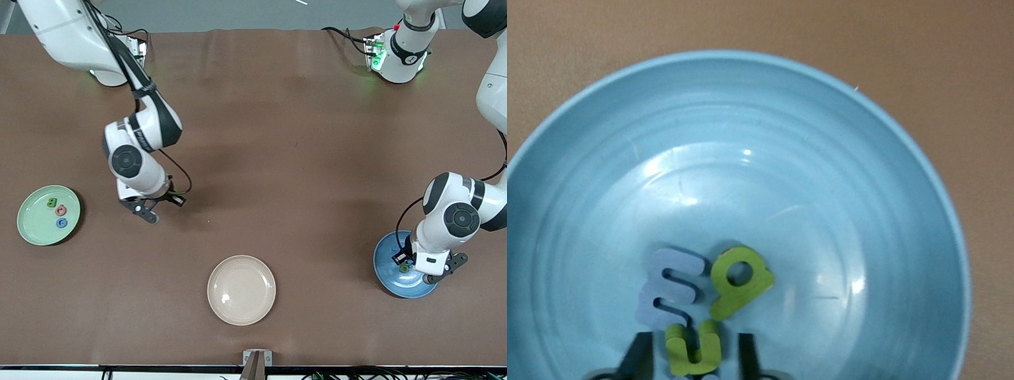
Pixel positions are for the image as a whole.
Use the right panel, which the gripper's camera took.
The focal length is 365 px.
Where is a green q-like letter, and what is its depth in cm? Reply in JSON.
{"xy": [740, 277], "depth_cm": 16.4}
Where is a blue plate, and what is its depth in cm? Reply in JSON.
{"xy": [554, 188], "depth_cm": 15.7}
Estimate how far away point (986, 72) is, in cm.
15.9
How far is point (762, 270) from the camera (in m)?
0.157
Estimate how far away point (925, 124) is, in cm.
16.1
